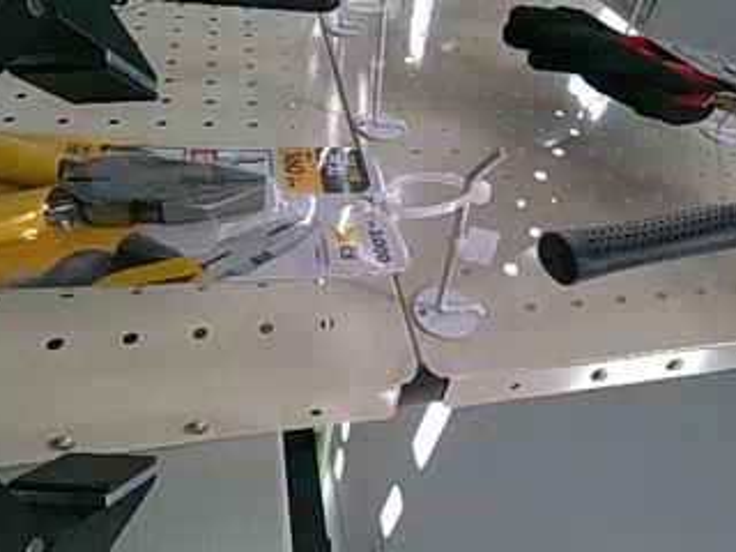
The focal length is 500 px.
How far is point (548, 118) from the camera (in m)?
0.421
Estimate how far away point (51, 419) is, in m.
0.189
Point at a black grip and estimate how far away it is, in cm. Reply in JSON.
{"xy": [587, 254], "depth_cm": 19.1}
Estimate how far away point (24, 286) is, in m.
0.138
